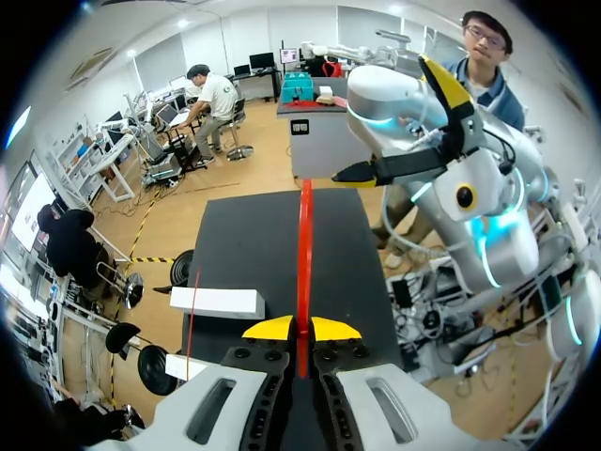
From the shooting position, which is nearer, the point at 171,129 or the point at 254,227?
the point at 254,227

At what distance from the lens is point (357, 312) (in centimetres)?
56.2

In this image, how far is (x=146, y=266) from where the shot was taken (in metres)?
1.501

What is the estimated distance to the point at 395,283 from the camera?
1.291 meters

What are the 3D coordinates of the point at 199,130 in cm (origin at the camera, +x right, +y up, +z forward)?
(-121.8, 118.2, 184.6)

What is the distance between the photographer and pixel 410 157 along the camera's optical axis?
0.189 meters

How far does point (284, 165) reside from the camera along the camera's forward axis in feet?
7.243

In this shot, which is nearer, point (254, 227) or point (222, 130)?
point (254, 227)

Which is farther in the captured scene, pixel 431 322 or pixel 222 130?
pixel 222 130

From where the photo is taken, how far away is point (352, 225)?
0.748 m

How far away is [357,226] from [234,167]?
200.8 centimetres

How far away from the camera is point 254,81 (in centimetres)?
346.2

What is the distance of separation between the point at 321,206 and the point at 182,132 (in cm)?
394.6

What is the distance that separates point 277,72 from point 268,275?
4.439 metres

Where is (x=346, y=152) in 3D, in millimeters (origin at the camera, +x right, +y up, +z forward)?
(388, 753, 1751)

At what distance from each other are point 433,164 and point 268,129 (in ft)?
10.368

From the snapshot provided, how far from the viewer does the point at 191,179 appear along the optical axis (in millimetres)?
2197

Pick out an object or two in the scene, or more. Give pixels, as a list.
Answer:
- tape (302, 264)
